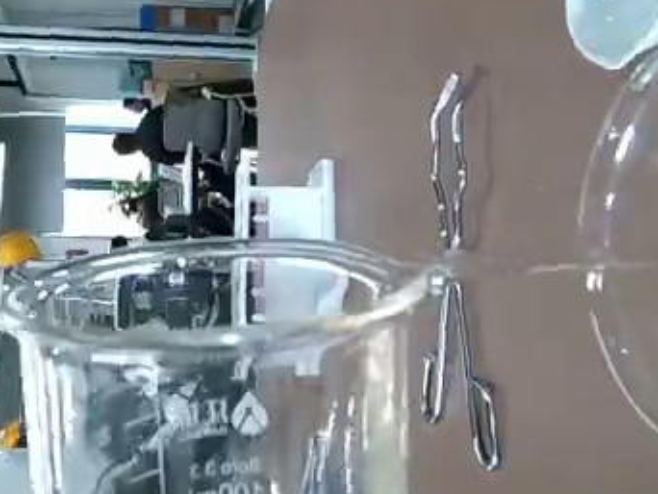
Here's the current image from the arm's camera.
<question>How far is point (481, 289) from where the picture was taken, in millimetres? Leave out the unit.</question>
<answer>440</answer>
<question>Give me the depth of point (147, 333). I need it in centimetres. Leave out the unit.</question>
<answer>9.6</answer>
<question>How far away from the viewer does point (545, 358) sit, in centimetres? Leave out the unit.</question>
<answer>37.3</answer>
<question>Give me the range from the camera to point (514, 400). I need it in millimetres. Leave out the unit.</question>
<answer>405</answer>
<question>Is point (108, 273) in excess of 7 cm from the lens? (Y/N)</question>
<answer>Y.</answer>
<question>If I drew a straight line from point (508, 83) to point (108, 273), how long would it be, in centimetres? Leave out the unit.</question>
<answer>32.0</answer>
